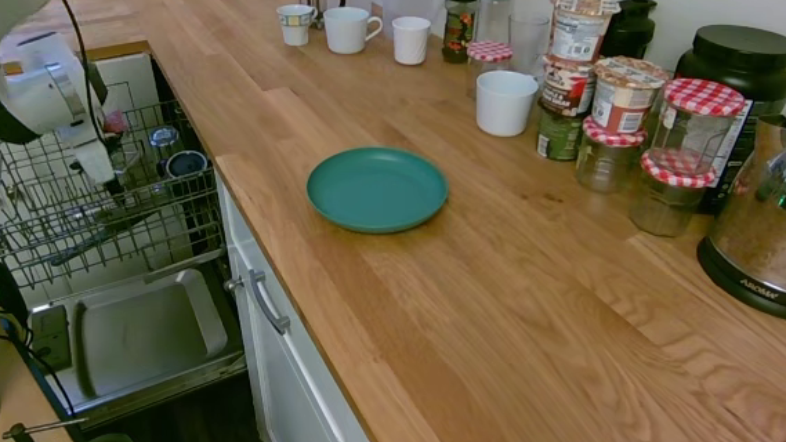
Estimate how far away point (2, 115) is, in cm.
79.1
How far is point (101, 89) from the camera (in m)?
0.88
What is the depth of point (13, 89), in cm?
80.6
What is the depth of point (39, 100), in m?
0.82
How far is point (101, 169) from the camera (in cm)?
94.6
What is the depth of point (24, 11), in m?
0.70
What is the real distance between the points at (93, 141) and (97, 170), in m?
0.05
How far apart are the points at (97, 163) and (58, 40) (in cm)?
21.5
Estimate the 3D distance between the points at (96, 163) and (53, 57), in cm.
19.2
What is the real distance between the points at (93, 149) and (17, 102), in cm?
15.4
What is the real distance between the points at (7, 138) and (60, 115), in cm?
8.0
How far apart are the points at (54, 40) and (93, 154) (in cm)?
19.7
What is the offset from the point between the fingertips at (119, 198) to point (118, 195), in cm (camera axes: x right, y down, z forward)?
0.4, -0.7, -1.6
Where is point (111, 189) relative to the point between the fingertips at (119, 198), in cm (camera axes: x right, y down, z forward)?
-0.2, -1.8, -3.1
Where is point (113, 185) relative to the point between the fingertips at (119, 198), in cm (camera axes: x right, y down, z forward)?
0.4, -2.7, -3.3
